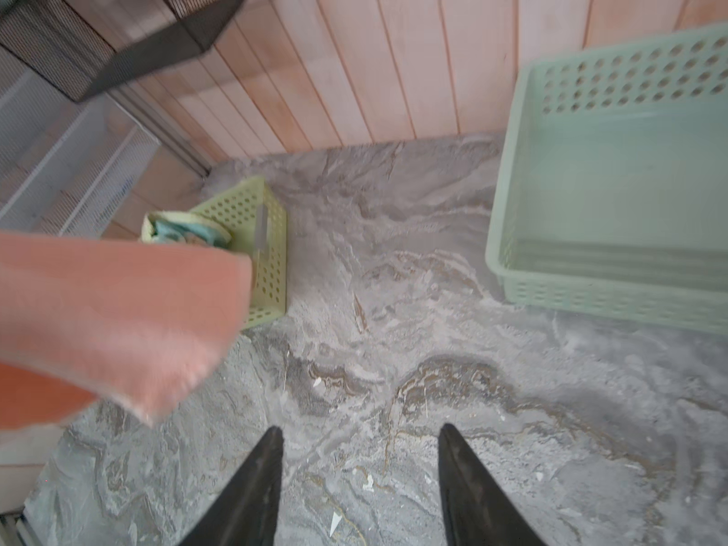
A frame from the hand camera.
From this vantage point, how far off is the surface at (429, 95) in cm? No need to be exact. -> 43cm
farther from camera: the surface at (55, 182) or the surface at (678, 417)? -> the surface at (55, 182)
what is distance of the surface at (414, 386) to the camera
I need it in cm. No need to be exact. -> 33cm
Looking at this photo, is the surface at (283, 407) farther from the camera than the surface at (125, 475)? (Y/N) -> N
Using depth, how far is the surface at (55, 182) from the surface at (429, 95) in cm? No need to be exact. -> 60cm
